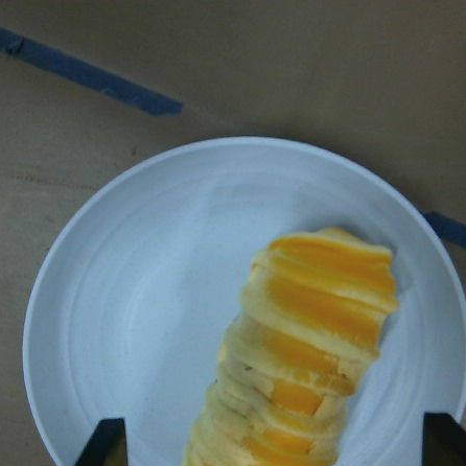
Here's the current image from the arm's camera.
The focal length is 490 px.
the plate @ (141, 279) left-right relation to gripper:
Left
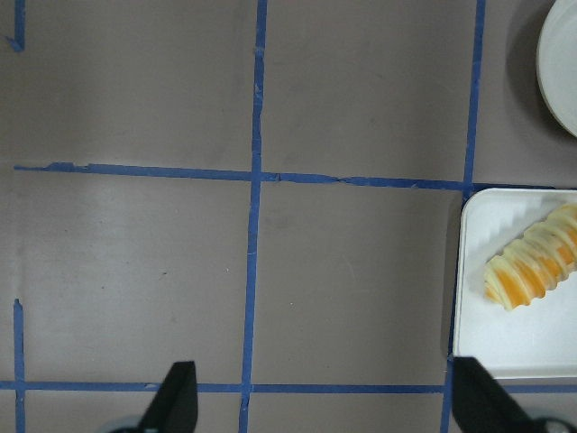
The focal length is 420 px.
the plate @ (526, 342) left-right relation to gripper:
Right
